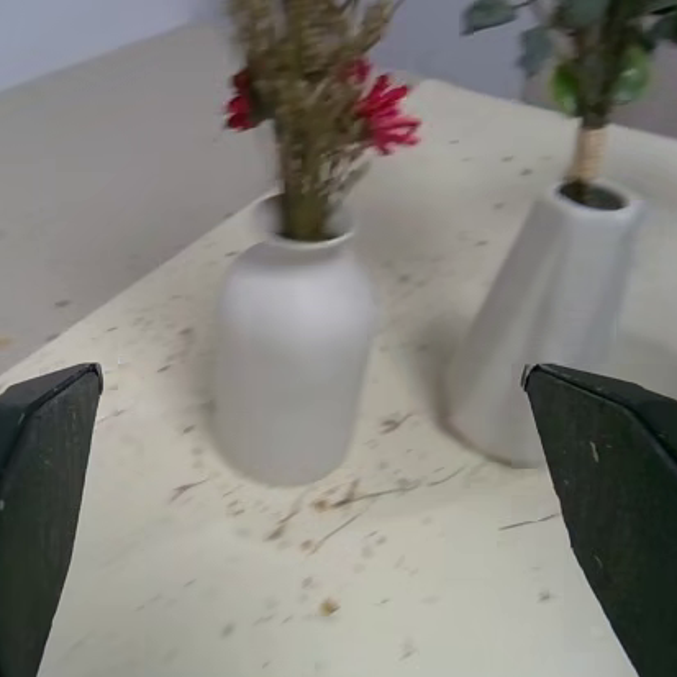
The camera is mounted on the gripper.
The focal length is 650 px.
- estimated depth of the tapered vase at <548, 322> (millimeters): 306
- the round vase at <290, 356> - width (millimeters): 75
